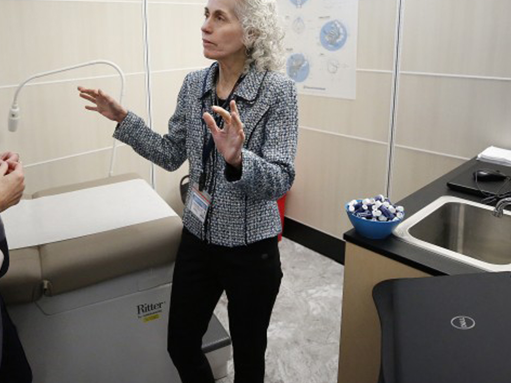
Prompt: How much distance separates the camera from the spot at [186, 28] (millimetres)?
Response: Around 2929 millimetres.

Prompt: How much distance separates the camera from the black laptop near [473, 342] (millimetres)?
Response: Around 934 millimetres.

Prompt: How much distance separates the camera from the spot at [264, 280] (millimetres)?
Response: Around 1495 millimetres.

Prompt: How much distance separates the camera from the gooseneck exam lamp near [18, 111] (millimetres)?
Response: Around 2261 millimetres.

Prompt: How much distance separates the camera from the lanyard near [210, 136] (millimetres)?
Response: Around 1519 millimetres.

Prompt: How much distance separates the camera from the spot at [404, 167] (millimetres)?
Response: Around 2611 millimetres.

